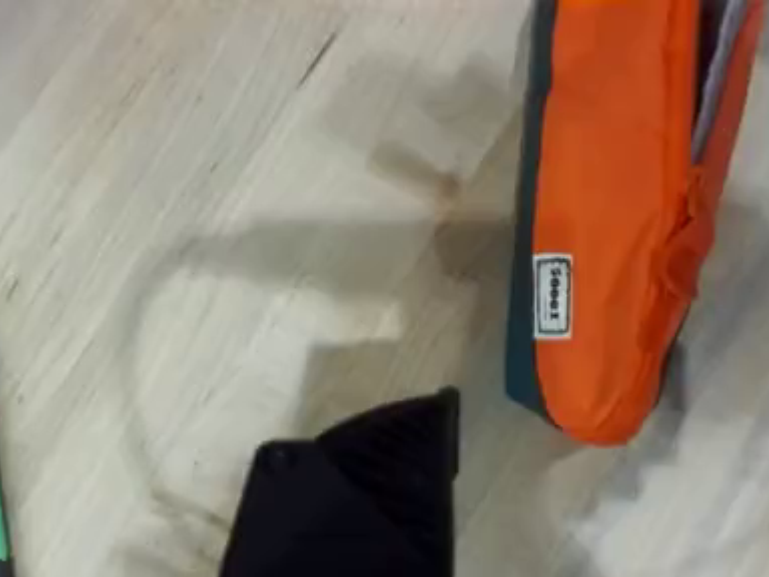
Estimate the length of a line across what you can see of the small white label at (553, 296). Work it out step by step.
Real size ≈ 3.7 cm
Opposite edges: (553, 255), (553, 339)
Size in pixels = 339 - 255 = 84 px
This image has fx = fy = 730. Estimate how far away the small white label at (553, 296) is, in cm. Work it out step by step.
Distance from the camera = focal length · real size / size in pixels = 730 · 3.7 / 84 = 32.2 cm
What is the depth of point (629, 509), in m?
0.38
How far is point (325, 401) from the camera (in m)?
0.35
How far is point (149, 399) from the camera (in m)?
0.34
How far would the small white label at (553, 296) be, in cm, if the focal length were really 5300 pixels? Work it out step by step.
Distance from the camera = focal length · real size / size in pixels = 5300 · 3.7 / 84 = 233.5 cm
